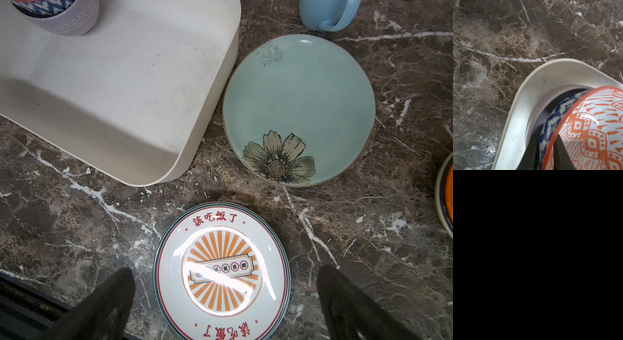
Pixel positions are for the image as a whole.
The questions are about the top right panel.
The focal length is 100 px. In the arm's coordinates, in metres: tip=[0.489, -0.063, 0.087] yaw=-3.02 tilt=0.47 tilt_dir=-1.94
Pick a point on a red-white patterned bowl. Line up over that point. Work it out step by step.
Red-white patterned bowl: at (602, 125)
Spot straight below the gripper: (534, 115)
Error right in the image ~ 0.094 m
Error up in the image ~ -0.007 m
Image right, in the arm's axes = (cos(yaw), sin(yaw)) = (cos(-3.02), sin(-3.02)) = (-0.993, -0.121)
Image up, in the arm's axes = (-sin(yaw), cos(yaw)) = (0.121, -0.993)
Move = error right * image right + error up * image up = 0.094 * (-0.993, -0.121) + (-0.007) * (0.121, -0.993) = (-0.094, -0.004) m
Goal = tip + move = (0.489, -0.063) + (-0.094, -0.004) = (0.395, -0.067) m
Distance to move = sqrt((-0.094)**2 + (-0.004)**2) = 0.094 m
Lined up to begin with (within 0.02 m)? 0.094 >= 0.02, so no
